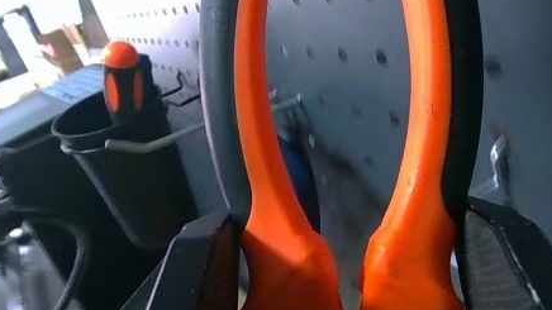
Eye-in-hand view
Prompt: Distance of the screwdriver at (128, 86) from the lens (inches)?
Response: 12.8 inches

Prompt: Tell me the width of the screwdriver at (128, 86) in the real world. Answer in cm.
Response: 3.3 centimeters

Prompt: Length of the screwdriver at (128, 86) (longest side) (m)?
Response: 0.049 meters

